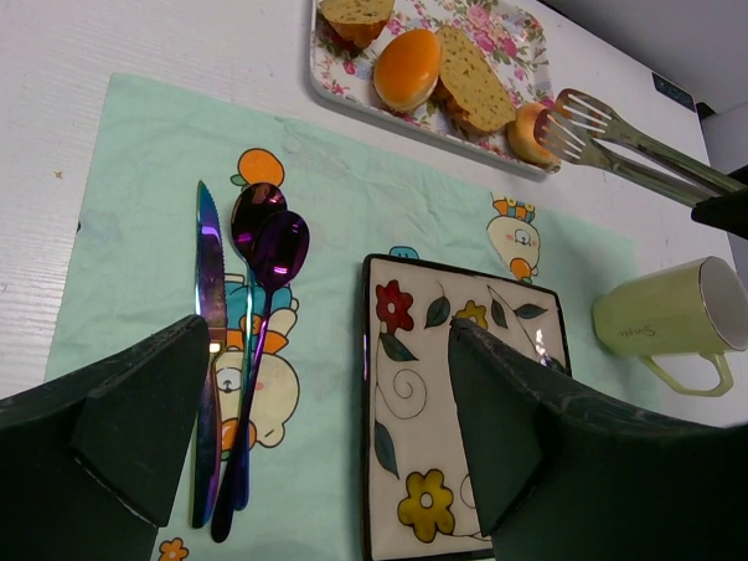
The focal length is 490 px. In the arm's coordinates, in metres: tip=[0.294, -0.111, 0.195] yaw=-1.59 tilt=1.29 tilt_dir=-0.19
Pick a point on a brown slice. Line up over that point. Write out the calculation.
Brown slice: pixel (475, 99)
Spot straight below the gripper: (189, 390)
Offset right in the image ≈ 0.223 m
Offset up in the image ≈ 0.277 m
Image right, in the arm's axes = (cos(yaw), sin(yaw)) = (cos(-1.59), sin(-1.59)) = (-0.019, -1.000)
Image up, in the arm's axes = (-sin(yaw), cos(yaw)) = (1.000, -0.019)
Move = offset right · image right + offset up · image up = 0.223 · (-0.019, -1.000) + 0.277 · (1.000, -0.019) = (0.273, -0.228) m
New position = tip + move = (0.294, -0.111) + (0.273, -0.228) = (0.567, -0.339) m
Length of the move = √(0.273² + (-0.228)²) = 0.356 m
Lined up before the move (within 0.02 m)? 0.356 ≥ 0.02, so no
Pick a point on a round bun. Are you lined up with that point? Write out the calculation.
Round bun: pixel (407, 66)
Spot straight below the gripper: (189, 390)
Offset right in the image ≈ 0.133 m
Offset up in the image ≈ 0.265 m
Image right, in the arm's axes = (cos(yaw), sin(yaw)) = (cos(-1.59), sin(-1.59)) = (-0.019, -1.000)
Image up, in the arm's axes = (-sin(yaw), cos(yaw)) = (1.000, -0.019)
Move = offset right · image right + offset up · image up = 0.133 · (-0.019, -1.000) + 0.265 · (1.000, -0.019) = (0.262, -0.138) m
New position = tip + move = (0.294, -0.111) + (0.262, -0.138) = (0.556, -0.249) m
Length of the move = √(0.262² + (-0.138)²) = 0.296 m
Lined up (within 0.02 m)? 0.296 ≥ 0.02, so no
